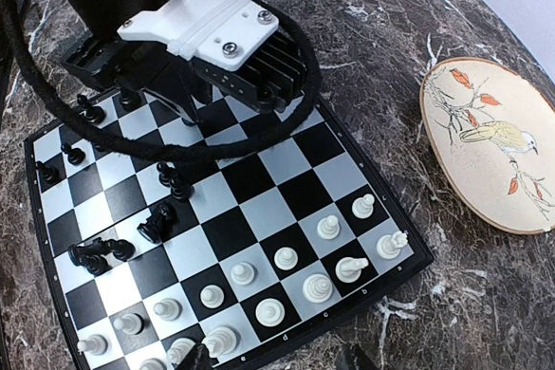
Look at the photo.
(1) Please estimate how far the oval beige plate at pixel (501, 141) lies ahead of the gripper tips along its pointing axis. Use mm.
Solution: 200
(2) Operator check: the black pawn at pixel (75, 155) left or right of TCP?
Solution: left
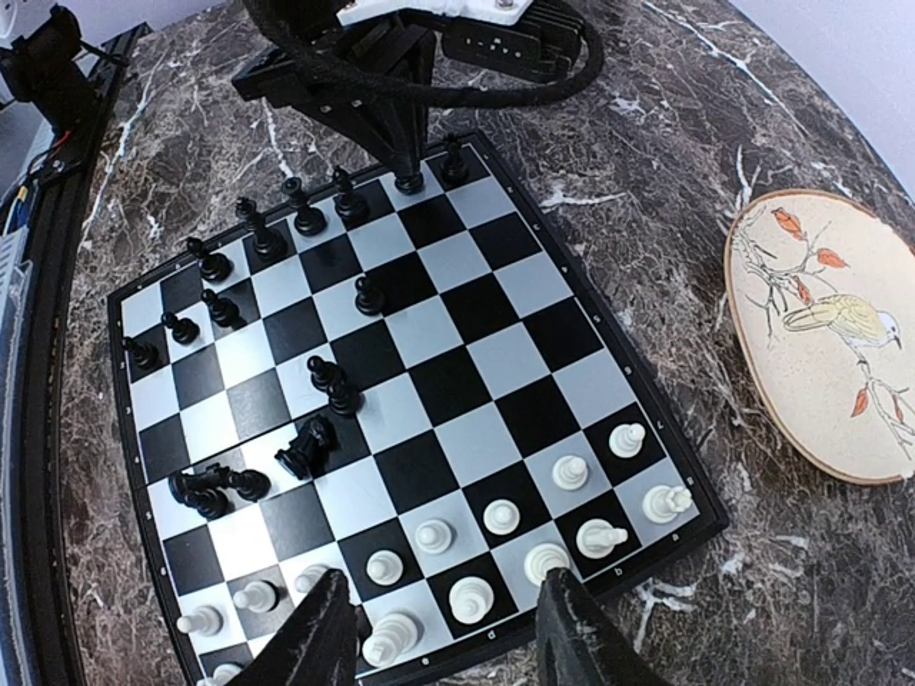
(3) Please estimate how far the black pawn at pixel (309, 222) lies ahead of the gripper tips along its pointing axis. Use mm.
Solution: 216
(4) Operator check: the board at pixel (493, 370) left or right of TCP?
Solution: right
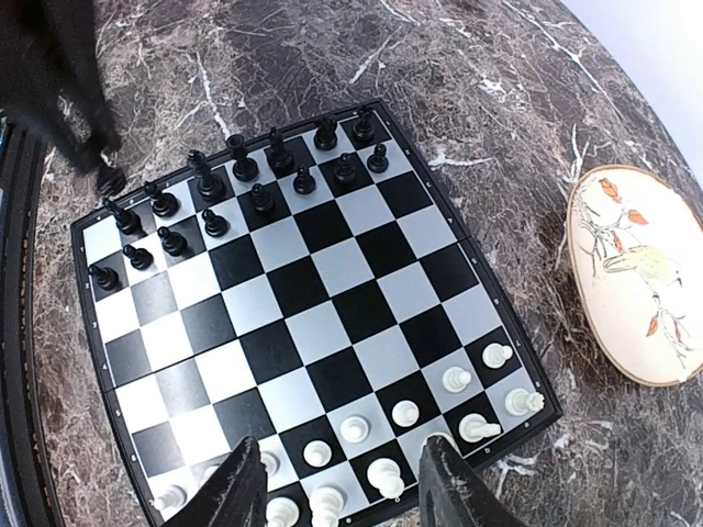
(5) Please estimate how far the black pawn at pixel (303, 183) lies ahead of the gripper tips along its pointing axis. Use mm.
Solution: 192
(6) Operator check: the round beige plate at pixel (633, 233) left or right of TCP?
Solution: right
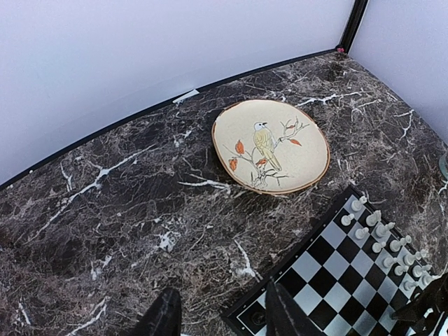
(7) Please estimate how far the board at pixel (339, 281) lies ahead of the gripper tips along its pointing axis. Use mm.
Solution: 126
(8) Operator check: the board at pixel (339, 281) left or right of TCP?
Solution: right
